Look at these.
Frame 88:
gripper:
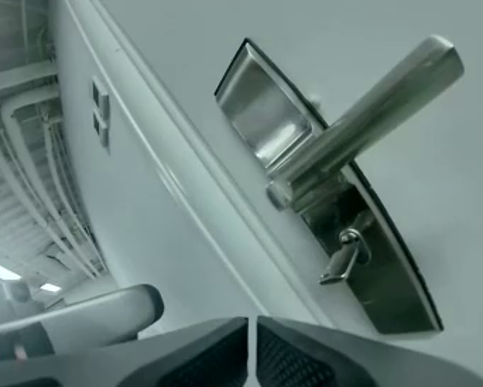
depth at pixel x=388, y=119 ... 82 millimeters
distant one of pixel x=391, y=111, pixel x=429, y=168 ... pixel x=429, y=168
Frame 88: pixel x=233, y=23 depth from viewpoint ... 173 millimeters
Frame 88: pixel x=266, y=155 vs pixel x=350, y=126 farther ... pixel x=266, y=155
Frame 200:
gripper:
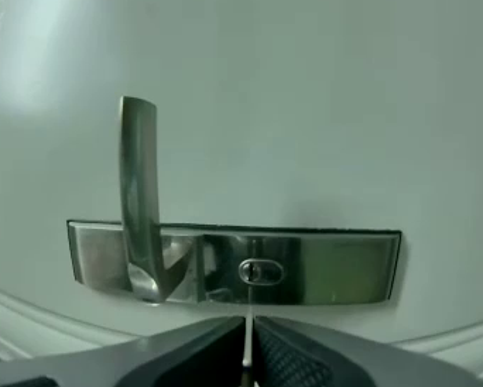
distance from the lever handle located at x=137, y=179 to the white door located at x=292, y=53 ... 160 millimeters
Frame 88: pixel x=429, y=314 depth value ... 136 millimeters
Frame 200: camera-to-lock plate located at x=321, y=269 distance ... 162 millimeters
